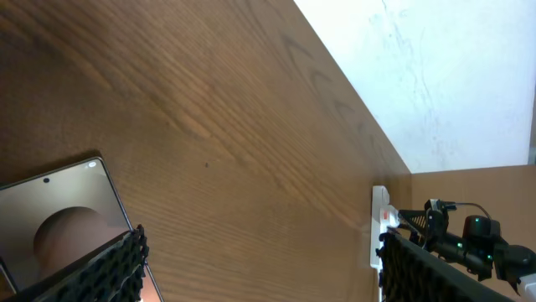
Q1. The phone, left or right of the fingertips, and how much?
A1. left by 15.0 centimetres

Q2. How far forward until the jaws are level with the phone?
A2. roughly 8.5 centimetres

